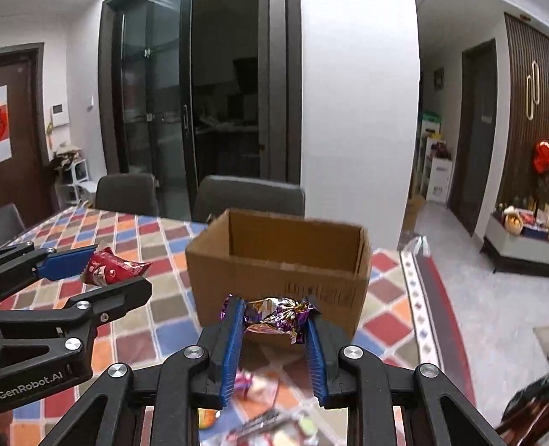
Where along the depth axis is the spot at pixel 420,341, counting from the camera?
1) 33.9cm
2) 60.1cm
1)
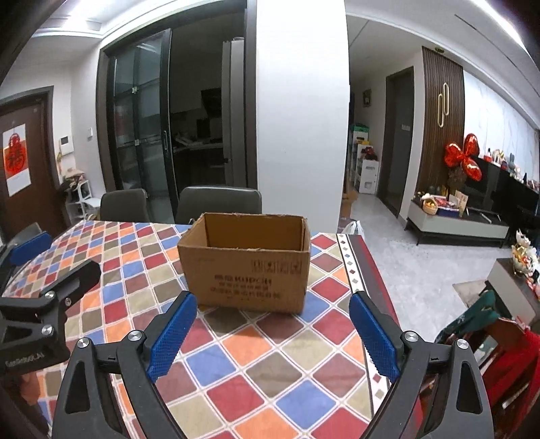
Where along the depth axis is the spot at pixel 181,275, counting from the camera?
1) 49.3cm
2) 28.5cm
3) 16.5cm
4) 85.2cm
1)
